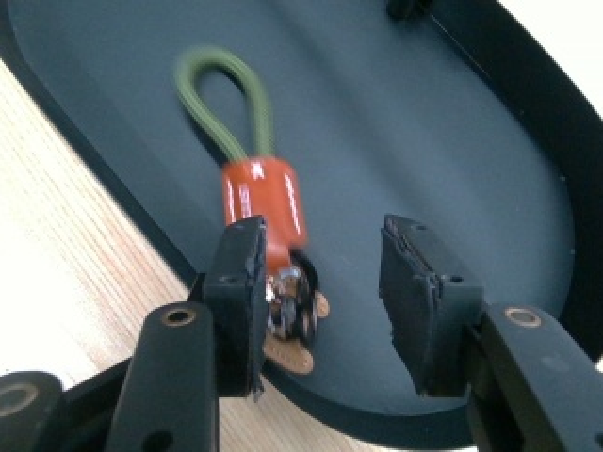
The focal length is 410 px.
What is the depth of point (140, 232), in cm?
16.6
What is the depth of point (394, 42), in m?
0.179
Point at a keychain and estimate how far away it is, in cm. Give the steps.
Pixel: (260, 183)
Edges: (224, 219), (298, 195)
Span in the image = √((298 - 224)² + (219 - 195)²) = 78 px
Physical span ≈ 3.0 cm
Depth = focal length · physical span / span in the image = 410 · 3.0 / 78 = 15.8 cm
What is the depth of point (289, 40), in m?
0.179
